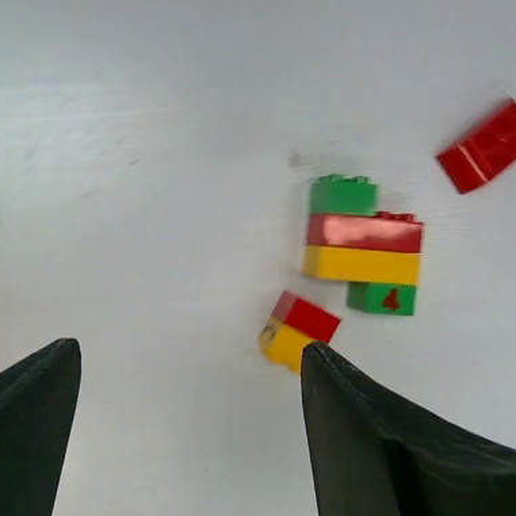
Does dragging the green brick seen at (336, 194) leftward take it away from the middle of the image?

no

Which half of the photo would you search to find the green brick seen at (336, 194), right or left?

right

